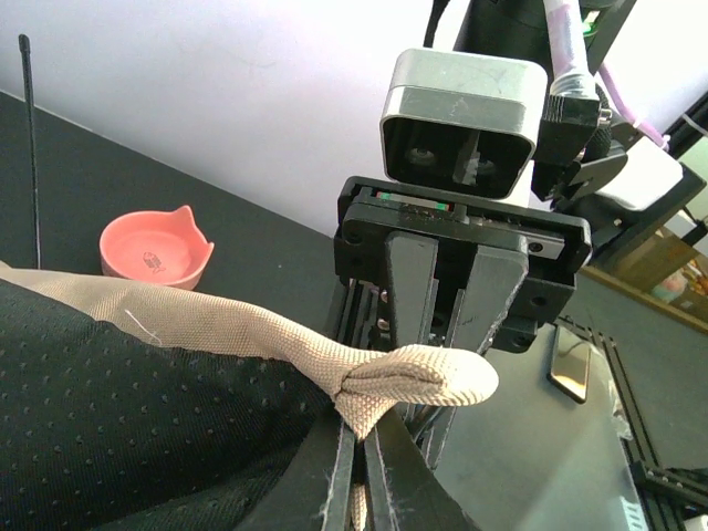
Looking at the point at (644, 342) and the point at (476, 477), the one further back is the point at (644, 342).
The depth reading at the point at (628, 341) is 238.9 centimeters.
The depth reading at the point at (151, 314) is 15.8 centimeters.
